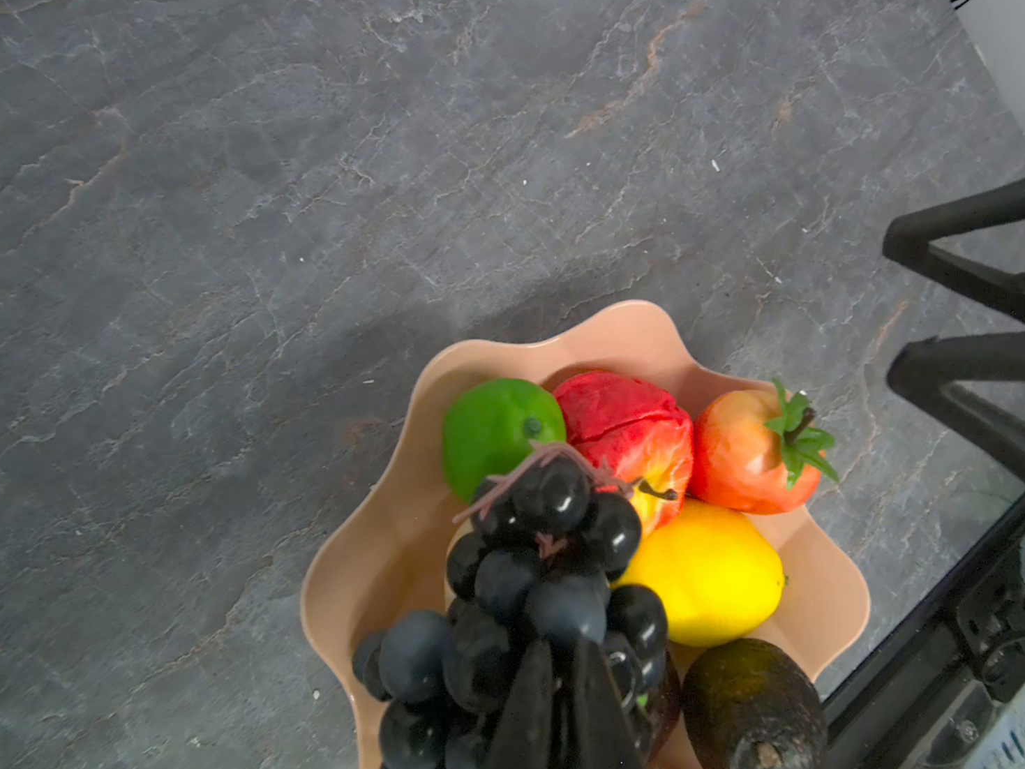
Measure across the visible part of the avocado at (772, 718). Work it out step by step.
True size ≈ 5.2 cm
Endpoints: (693, 746), (819, 703)
Apparent size = √((819 − 693)² + (746 − 703)²) = 133 px
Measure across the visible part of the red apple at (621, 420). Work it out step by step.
True size ≈ 6.8 cm
Endpoints: (583, 373), (683, 496)
Apparent size = √((683 − 583)² + (496 − 373)²) = 159 px
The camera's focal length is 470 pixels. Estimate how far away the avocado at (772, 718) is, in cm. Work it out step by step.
Distance from the camera = focal length × true size / apparent size = 470 × 5.2 / 133 = 18.4 cm
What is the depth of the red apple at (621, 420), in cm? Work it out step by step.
Distance from the camera = focal length × true size / apparent size = 470 × 6.8 / 159 = 20.1 cm
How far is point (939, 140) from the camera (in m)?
0.41
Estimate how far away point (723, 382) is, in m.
0.24
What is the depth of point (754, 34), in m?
0.37
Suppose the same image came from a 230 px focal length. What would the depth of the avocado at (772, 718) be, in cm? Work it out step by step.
Distance from the camera = focal length × true size / apparent size = 230 × 5.2 / 133 = 9.0 cm
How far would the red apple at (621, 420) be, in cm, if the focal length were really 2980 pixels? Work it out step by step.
Distance from the camera = focal length × true size / apparent size = 2980 × 6.8 / 159 = 127.4 cm
